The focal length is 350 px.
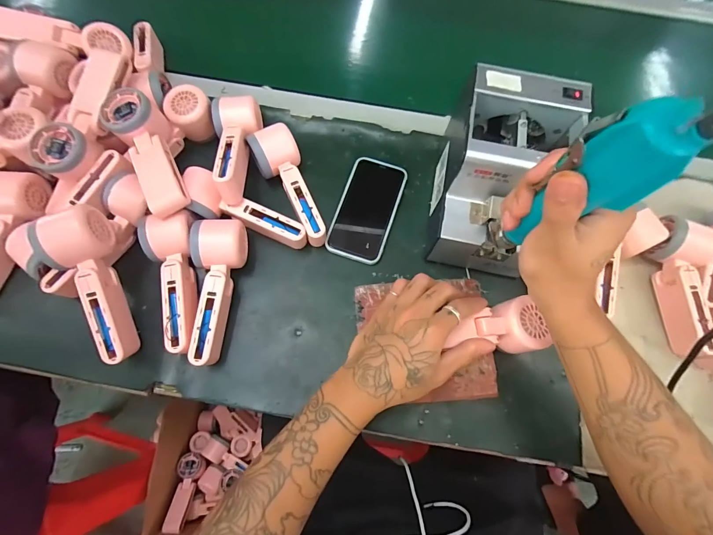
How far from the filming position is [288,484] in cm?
30.2

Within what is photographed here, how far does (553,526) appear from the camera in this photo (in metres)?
0.969

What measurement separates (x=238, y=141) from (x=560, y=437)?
1.687ft

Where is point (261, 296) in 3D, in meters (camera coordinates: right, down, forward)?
(-0.118, 0.036, 0.430)

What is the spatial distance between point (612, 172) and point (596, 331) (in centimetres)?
14.2

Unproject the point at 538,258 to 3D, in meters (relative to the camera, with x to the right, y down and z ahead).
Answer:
(0.140, -0.007, 0.270)

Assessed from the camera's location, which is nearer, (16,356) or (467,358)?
(467,358)

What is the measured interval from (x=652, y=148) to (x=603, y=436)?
250 mm

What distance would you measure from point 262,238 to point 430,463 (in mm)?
426

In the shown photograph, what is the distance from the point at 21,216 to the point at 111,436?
72.3 centimetres

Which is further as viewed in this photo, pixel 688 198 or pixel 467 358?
pixel 688 198

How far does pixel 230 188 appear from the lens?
1.326 ft

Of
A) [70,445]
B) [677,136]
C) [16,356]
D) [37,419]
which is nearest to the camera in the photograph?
[677,136]

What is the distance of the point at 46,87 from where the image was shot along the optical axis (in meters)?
0.443

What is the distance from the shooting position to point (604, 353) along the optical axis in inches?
11.20

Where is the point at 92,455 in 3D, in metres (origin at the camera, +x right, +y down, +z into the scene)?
(-0.774, 0.552, 1.024)

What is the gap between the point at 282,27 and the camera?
4.352 feet

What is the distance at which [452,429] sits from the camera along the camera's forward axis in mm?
395

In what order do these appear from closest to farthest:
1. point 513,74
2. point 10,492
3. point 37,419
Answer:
point 513,74
point 10,492
point 37,419

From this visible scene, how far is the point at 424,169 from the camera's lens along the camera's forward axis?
49.6cm

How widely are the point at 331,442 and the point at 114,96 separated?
0.461m

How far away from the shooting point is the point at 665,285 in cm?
43.0

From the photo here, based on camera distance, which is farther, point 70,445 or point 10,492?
point 70,445
